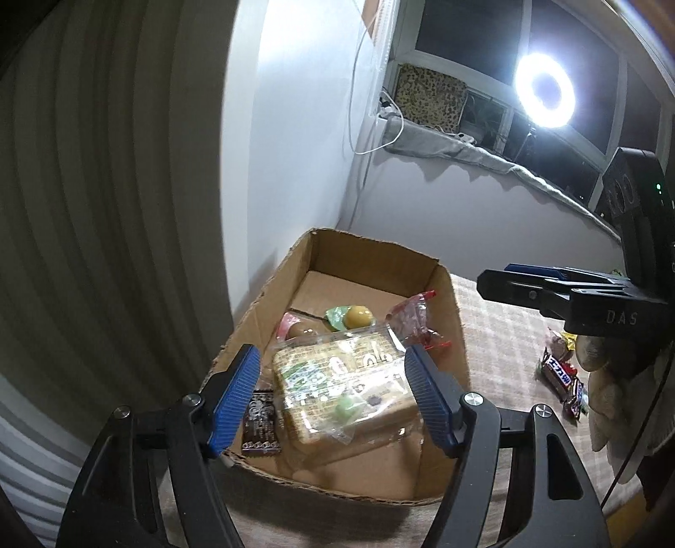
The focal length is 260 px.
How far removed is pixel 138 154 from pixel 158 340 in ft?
0.729

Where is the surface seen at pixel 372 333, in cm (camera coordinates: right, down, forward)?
(3.5, 4.6, 21.7)

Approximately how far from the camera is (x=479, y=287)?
0.457ft

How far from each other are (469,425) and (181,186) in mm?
182

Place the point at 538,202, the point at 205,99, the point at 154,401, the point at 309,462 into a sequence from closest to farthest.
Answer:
the point at 205,99, the point at 309,462, the point at 154,401, the point at 538,202

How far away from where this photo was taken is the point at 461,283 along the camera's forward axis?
0.371 meters

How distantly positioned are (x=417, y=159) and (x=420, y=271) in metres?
0.514

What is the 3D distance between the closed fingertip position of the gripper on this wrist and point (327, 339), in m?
0.072

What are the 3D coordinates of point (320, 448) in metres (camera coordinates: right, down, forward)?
(-0.008, 0.110, 0.144)

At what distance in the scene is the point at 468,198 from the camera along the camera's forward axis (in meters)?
0.681

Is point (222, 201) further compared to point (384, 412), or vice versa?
point (384, 412)

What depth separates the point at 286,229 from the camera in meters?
0.302

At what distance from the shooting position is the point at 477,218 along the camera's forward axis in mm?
703

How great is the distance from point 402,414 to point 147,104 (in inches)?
10.77

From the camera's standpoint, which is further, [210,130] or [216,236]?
[216,236]

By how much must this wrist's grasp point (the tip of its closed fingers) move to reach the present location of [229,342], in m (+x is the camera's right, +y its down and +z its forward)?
(-0.067, 0.006, 0.025)

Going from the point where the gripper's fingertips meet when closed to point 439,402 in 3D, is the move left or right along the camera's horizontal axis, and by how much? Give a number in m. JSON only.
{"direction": "right", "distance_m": 0.036}

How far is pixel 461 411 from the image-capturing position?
6.8cm

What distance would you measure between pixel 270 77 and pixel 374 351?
222 mm

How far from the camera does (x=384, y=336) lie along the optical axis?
21.7 centimetres

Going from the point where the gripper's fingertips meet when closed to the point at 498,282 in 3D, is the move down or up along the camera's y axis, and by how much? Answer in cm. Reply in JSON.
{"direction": "up", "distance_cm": 3.3}

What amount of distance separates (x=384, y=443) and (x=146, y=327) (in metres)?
0.271

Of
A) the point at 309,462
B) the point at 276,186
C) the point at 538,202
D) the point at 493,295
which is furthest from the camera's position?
the point at 538,202

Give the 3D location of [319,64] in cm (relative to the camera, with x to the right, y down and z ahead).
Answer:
(-1.4, -23.1, 20.7)

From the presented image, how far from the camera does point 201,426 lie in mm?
64

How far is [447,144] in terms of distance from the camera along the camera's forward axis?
0.606 m

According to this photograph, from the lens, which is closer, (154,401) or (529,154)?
(154,401)
